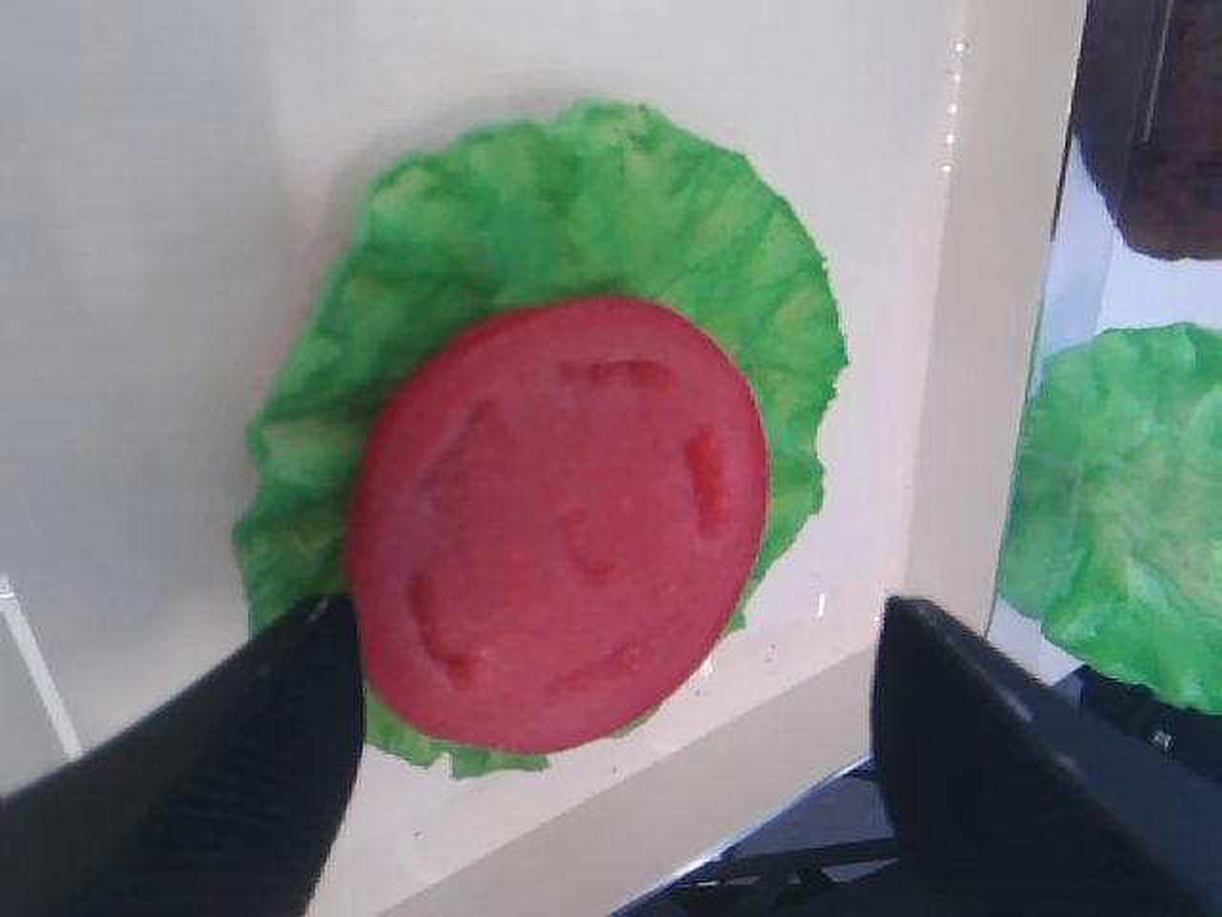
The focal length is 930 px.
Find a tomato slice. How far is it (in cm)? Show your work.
Position in the image: (560, 518)
Edges: (558, 304), (558, 751)
Size in the image = 751 − 304 = 447 px
True size ≈ 7.9 cm
Distance from the camera = focal length × true size ÷ size in the image = 930 × 7.9 ÷ 447 = 16.4 cm
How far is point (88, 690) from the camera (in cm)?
14.9
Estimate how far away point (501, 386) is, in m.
0.142
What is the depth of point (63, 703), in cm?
14.7
